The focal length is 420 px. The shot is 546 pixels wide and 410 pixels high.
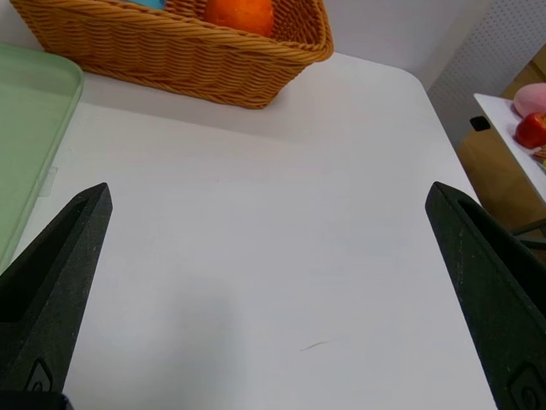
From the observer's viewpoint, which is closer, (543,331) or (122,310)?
(543,331)

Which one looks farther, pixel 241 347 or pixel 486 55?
pixel 486 55

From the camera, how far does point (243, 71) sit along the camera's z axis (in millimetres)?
380

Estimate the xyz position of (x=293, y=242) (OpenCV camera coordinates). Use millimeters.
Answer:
(15, 30, 333)

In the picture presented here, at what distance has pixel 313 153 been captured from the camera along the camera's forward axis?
1.374 feet

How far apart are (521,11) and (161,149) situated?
1.30 metres

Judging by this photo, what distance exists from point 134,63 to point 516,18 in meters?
1.28

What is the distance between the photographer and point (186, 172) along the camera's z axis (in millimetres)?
346

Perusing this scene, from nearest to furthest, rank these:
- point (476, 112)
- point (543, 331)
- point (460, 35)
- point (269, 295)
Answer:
point (543, 331)
point (269, 295)
point (460, 35)
point (476, 112)

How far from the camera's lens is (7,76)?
13.71 inches

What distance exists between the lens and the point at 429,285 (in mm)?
349

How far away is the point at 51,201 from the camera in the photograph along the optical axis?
0.933 feet

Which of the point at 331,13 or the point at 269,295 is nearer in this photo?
the point at 269,295

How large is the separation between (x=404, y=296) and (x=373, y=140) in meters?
0.19

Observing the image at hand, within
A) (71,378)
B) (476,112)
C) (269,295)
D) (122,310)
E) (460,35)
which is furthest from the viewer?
(476,112)

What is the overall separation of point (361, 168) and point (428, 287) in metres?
0.14

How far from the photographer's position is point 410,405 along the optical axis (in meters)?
0.27

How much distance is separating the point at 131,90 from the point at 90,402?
11.37 inches

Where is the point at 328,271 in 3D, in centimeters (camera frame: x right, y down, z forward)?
(4.2, 5.1, 32.5)

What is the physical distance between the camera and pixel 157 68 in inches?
15.16

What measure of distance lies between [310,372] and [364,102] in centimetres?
35.0

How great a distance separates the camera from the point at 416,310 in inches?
12.85

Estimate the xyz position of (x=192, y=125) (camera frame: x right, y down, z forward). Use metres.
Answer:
(-0.076, -0.075, 0.389)
